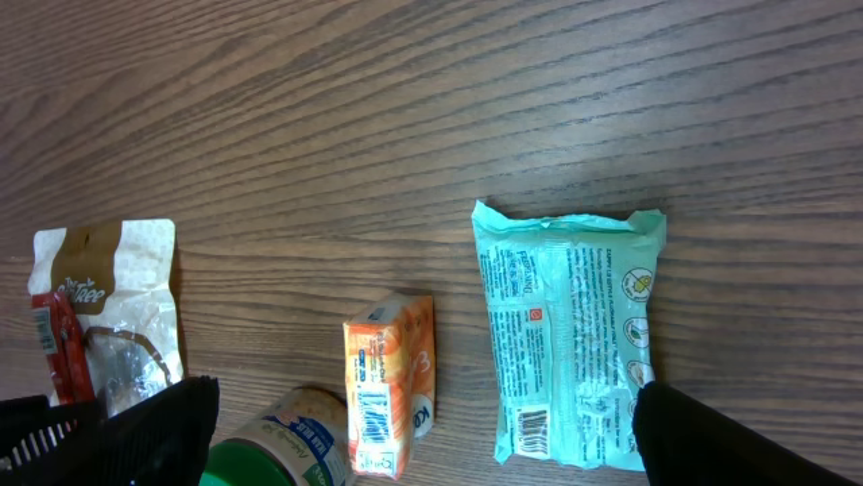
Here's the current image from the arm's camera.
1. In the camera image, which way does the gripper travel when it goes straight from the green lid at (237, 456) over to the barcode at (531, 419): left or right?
Right
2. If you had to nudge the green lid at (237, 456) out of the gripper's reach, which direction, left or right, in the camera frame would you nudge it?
Left
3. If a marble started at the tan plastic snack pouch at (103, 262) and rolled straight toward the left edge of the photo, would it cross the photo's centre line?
No
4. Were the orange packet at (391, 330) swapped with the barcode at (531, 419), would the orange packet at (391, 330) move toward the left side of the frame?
No
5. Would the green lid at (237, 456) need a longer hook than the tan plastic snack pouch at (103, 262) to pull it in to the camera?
No
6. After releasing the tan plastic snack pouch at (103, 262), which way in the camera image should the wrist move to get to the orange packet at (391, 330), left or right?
Right
